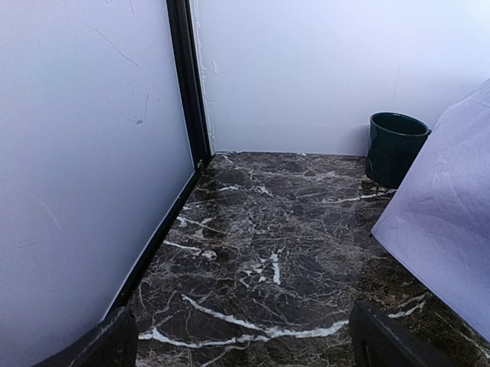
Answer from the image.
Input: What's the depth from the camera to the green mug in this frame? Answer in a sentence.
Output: In camera coordinates, the green mug has a depth of 11.7 inches.
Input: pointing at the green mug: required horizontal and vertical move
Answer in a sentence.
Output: The lateral and vertical move bringing the gripper in line with the green mug is 7.8 inches to the right and 0.4 inches up.
